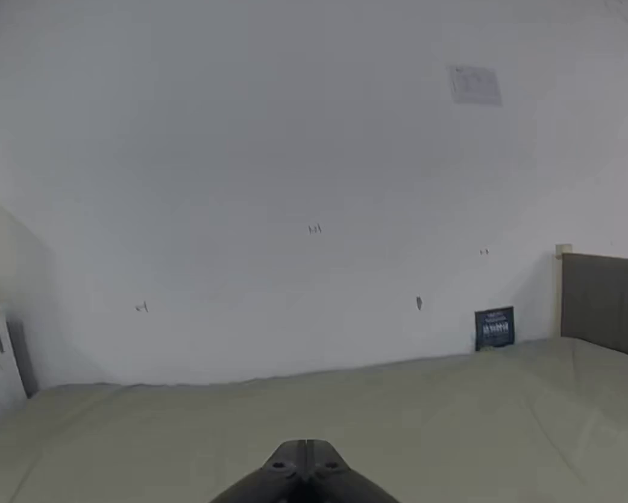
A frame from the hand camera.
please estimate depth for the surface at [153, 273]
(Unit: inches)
Maybe 44.2 in.
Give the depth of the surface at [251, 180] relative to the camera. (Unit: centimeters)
Approximately 113.3 cm.
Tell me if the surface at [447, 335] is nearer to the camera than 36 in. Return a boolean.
False
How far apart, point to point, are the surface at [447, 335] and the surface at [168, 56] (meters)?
That's roughly 1.479 m.
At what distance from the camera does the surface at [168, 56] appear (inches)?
43.6 in or so.
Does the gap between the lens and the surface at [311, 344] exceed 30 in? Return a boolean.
True
